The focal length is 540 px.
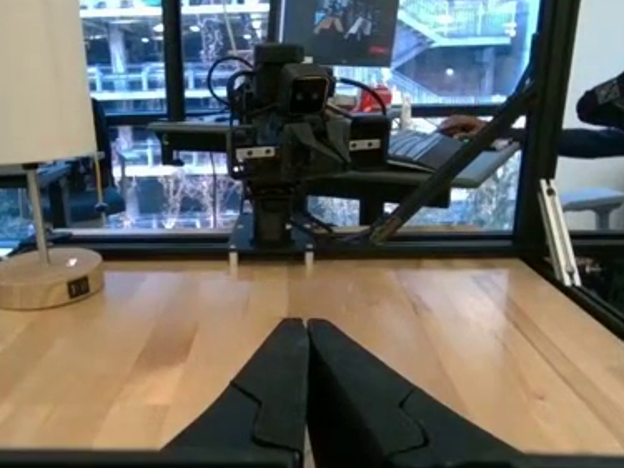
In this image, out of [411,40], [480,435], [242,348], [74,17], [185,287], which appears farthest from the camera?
[411,40]

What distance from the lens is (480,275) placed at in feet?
2.388

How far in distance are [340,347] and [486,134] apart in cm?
72.8

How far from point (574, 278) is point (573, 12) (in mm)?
335

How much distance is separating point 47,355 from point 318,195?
0.706m

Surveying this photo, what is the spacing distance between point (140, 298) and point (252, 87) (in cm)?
28.7

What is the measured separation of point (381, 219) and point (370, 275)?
109 millimetres

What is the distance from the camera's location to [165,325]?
56.1 centimetres

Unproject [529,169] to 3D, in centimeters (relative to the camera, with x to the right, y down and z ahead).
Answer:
(29.7, -8.8, 77.5)

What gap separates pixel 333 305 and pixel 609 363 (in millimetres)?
273

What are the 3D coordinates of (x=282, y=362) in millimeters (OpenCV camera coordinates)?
(-5, 20, 82)

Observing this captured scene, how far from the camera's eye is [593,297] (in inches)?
25.74

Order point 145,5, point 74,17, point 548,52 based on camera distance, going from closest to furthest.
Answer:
point 74,17, point 548,52, point 145,5

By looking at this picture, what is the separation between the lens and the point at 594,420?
0.424 meters

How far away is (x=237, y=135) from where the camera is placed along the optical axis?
0.562 m

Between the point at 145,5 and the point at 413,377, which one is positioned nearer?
the point at 413,377

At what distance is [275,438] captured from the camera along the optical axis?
2.36 inches

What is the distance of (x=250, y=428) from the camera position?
6.2cm

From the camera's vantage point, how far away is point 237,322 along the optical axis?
57.5 centimetres

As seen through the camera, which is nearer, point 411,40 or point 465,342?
point 465,342

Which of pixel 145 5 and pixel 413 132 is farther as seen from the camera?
pixel 145 5

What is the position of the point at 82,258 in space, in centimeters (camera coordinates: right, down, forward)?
(-29.7, 3.2, 66.8)

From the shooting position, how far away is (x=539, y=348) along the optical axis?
53.6 cm
